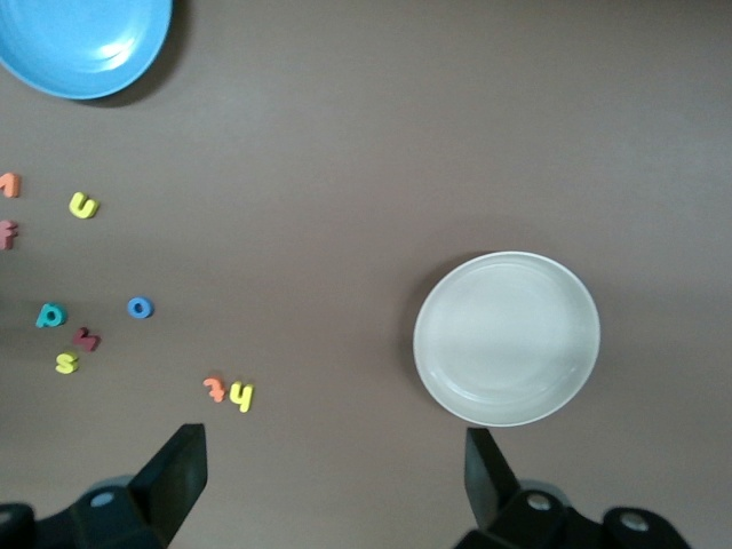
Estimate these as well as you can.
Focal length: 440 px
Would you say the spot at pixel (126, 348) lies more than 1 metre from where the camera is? no
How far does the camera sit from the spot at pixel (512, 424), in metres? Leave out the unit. 0.493
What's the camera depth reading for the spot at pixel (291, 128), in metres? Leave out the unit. 0.461
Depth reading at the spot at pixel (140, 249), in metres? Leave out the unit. 0.494
